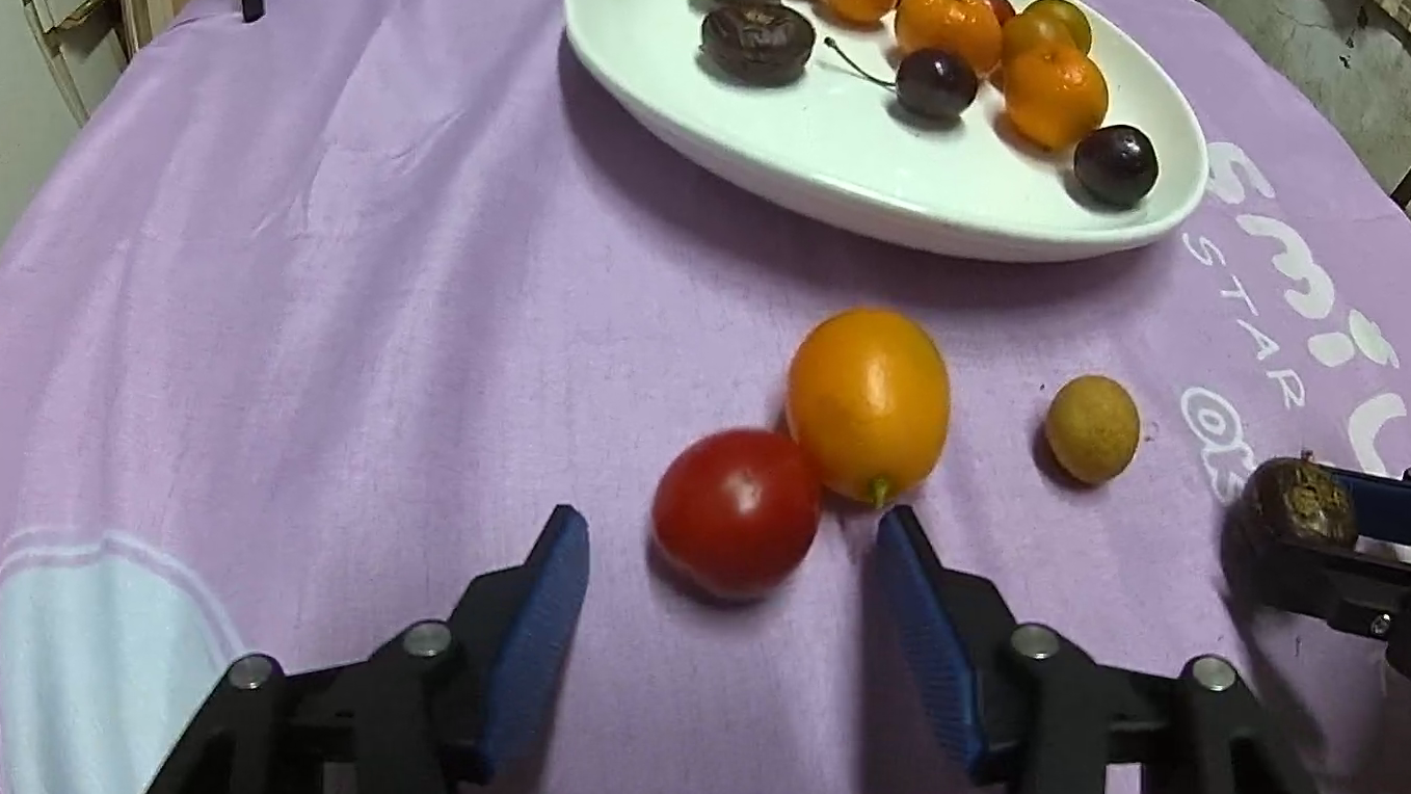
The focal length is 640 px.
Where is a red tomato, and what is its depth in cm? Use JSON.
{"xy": [739, 511], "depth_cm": 10.6}
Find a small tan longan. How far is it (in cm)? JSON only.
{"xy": [1092, 429], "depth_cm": 13.0}
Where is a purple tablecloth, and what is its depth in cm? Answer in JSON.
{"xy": [318, 212], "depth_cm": 17.2}
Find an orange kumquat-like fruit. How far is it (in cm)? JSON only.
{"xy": [870, 402], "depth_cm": 11.7}
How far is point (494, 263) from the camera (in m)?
0.16
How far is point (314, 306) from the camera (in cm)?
15.0
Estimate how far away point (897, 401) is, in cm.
11.8
